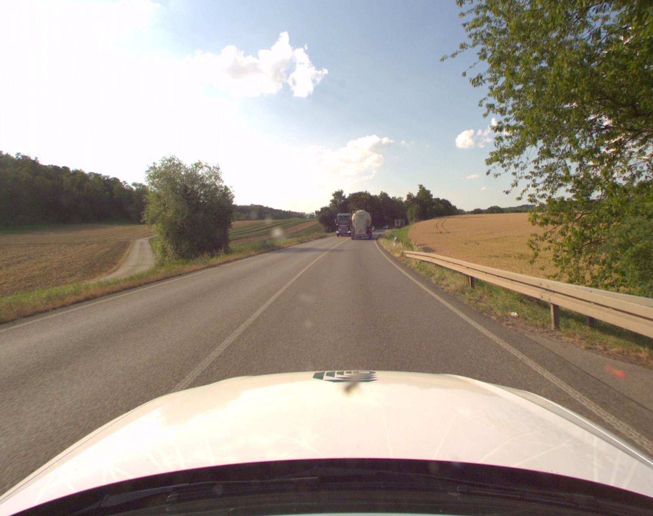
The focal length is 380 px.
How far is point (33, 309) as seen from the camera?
25.1 ft

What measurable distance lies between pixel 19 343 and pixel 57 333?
500 mm

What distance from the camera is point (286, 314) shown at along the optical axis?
6981 millimetres

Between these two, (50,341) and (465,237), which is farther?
(465,237)

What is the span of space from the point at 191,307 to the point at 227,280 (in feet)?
13.3

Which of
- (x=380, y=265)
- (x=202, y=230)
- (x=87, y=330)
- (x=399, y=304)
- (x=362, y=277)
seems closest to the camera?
(x=87, y=330)

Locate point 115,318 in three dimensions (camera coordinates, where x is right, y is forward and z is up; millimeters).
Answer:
(-3695, 6970, -1022)

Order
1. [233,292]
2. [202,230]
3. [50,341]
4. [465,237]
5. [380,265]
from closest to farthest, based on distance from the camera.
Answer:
[50,341]
[233,292]
[380,265]
[202,230]
[465,237]

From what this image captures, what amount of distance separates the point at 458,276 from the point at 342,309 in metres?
5.06

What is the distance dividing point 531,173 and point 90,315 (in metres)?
11.4

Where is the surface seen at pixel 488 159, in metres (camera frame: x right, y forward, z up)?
(5.21, 11.94, 3.15)

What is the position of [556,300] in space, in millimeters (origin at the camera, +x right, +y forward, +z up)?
(3307, 5466, -594)

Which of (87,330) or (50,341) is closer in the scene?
(50,341)

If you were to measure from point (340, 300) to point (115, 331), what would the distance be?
4150mm

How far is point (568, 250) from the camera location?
1042 cm

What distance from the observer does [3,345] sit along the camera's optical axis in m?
5.46

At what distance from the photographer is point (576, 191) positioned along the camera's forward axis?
446 inches

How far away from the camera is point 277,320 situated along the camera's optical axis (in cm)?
650

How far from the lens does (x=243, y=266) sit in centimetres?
1654

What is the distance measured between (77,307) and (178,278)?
4.66 metres

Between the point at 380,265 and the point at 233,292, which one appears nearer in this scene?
the point at 233,292

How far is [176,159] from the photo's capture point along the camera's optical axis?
105 ft

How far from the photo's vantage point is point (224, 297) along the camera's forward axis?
29.1 ft
